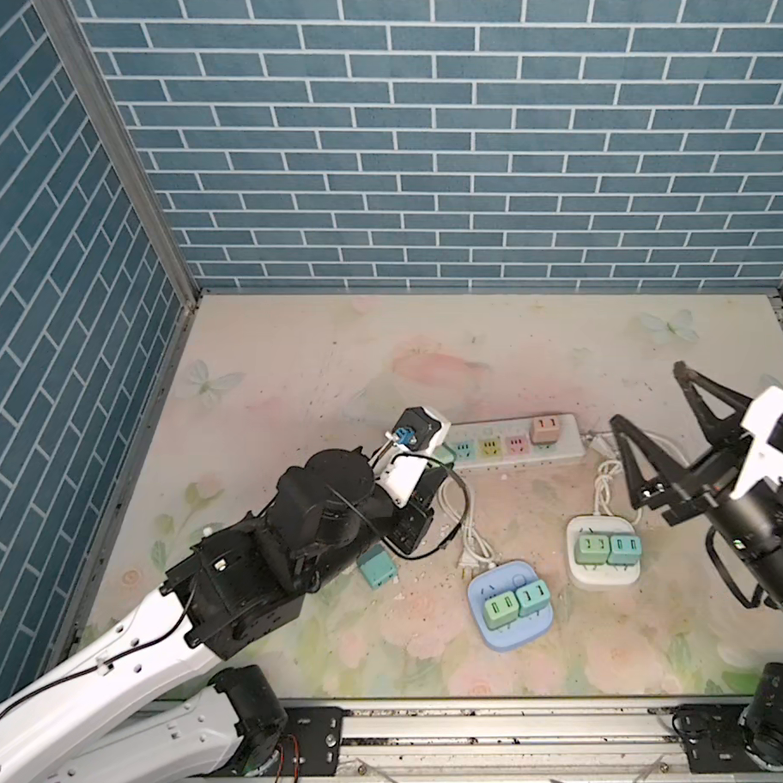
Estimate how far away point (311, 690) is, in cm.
79.2
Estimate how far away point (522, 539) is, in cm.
91.8
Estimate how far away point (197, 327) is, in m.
1.185
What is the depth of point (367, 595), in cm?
86.5
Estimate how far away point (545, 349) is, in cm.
115.3
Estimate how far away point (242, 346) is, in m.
1.148
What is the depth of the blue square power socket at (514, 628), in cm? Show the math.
Physical size ≈ 10.5 cm
Edge pixels: (474, 632), (554, 623)
Size in the image = sqrt((554 - 474)^2 + (632 - 623)^2) = 81 px
Focal length ≈ 630 px
Depth = focal length * physical size / size in the image = 630 * 10.5 / 81 = 81.7 cm
